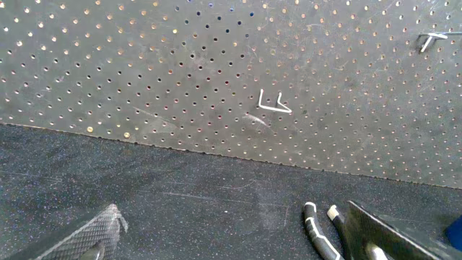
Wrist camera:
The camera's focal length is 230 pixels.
| tool-frame up/down offset to the pegboard at pixel 144,72 (millimetres) | up 4 |
| the pegboard at pixel 144,72 range from camera (millimetres) | 312 |
| the pegboard at pixel 144,72 L-R distance from jaws (millimetres) | left 124 |
